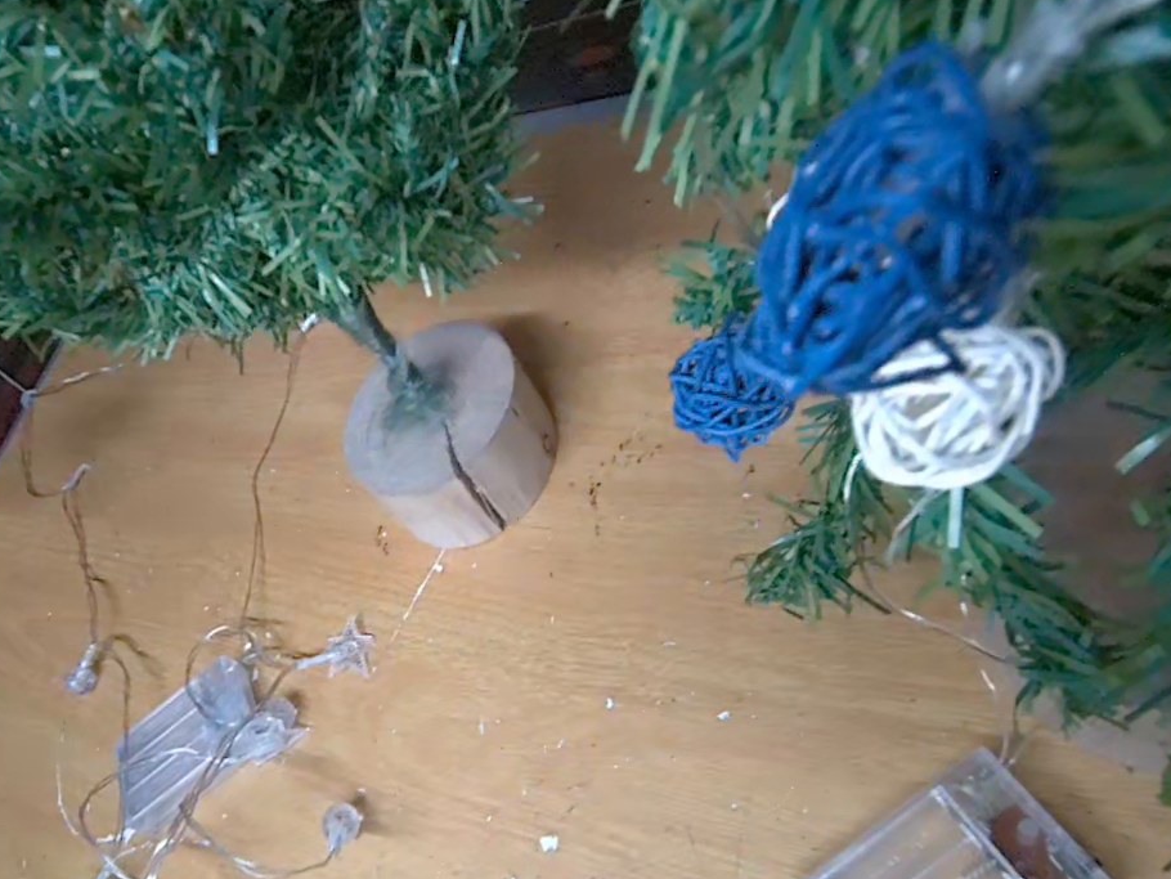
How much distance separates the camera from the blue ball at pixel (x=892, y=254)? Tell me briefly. Looks like 8.2 cm.
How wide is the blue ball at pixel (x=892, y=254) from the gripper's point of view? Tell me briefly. Something like 2.2 cm.
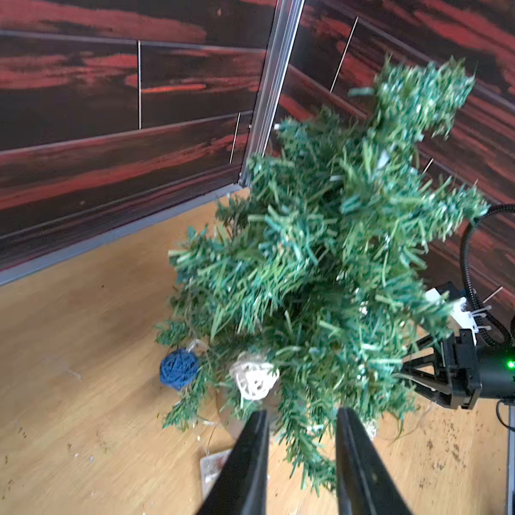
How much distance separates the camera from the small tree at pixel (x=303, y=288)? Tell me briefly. Looks like 18.3 cm.
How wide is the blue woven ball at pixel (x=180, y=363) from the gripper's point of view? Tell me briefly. Something like 3.0 cm.
